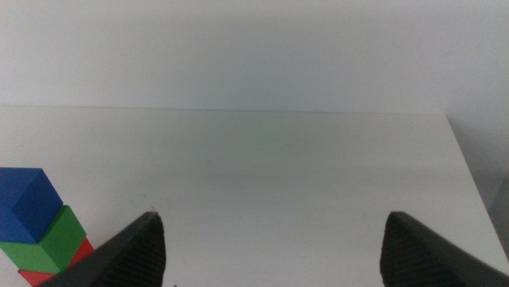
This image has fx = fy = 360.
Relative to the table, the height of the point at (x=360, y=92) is 39 millimeters.
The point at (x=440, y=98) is 29 millimeters above the table.
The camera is 373 millimeters above the table.
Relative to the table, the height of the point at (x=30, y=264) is 64 millimeters.
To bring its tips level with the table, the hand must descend 272 millimeters.
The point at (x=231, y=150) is 0 millimeters above the table.
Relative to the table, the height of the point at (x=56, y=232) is 95 millimeters.
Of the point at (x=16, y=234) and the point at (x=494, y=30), the point at (x=494, y=30) is higher.
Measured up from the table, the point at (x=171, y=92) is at 37 millimeters.
